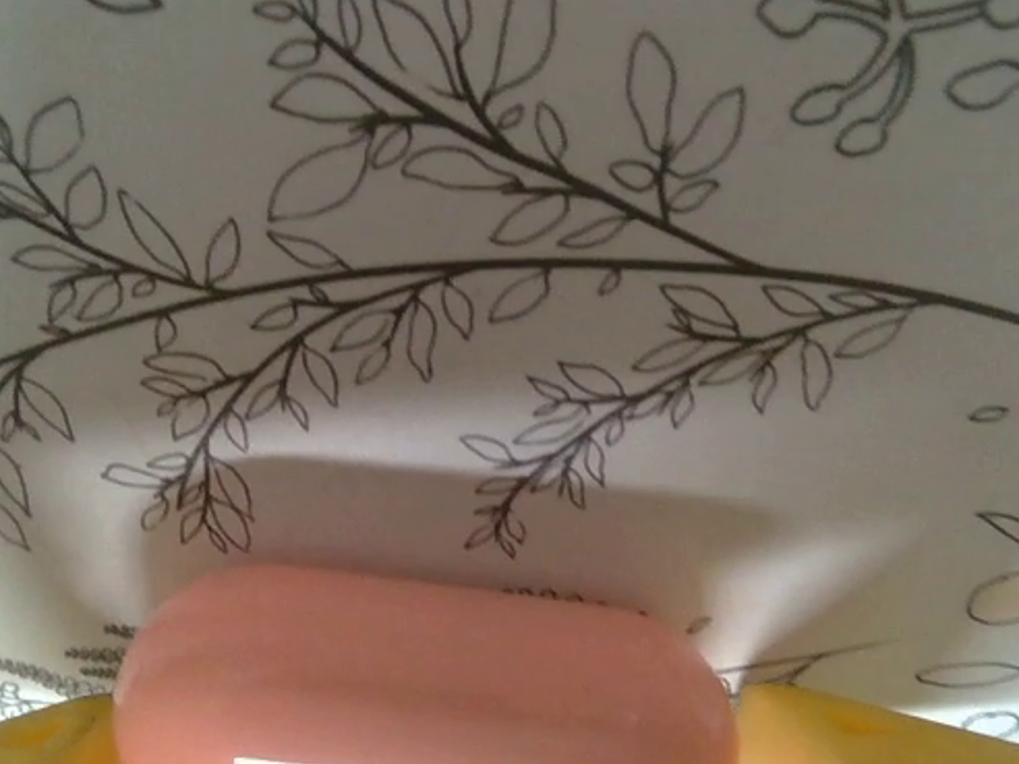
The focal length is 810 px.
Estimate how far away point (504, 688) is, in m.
0.073
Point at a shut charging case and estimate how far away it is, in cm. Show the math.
Pixel: (425, 733)
Edge pixels: (119, 741), (736, 741)
Size in pixels = 736 - 119 = 617 px
Actual size ~ 5.8 cm
Distance = focal length * actual size / size in pixels = 810 * 5.8 / 617 = 7.6 cm
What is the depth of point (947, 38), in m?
0.053
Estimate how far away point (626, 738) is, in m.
0.072
